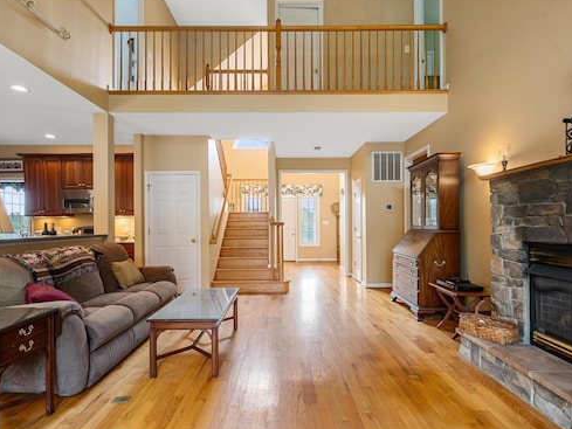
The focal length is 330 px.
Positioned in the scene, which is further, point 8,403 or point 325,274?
point 325,274

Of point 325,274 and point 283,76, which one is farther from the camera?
point 325,274

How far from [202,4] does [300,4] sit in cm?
231

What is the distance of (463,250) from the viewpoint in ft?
13.1

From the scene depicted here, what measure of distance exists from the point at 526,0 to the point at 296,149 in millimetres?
4243

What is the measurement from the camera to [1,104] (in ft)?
13.6

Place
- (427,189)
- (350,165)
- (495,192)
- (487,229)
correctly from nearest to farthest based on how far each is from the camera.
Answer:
(495,192), (487,229), (427,189), (350,165)

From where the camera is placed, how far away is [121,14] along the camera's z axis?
573 centimetres

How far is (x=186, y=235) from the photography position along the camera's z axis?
5701 millimetres

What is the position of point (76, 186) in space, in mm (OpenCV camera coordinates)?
(-3907, -518, 6355)

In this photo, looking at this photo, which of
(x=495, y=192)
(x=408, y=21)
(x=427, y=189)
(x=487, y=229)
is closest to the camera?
(x=495, y=192)

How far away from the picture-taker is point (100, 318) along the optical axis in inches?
105

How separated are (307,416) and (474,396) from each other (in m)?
1.21

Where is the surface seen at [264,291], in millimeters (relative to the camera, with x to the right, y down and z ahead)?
(-353, 1330, 5683)

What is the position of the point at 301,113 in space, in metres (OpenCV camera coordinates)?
(0.21, -1.34, 4.48)

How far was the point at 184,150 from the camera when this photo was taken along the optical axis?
575 cm

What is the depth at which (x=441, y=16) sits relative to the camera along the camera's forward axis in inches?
180

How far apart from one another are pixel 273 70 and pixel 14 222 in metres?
5.81

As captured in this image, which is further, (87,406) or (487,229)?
(487,229)

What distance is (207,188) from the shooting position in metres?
5.74

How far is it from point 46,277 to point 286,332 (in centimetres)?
235

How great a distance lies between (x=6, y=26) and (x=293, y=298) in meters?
4.48

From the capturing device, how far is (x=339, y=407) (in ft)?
7.11
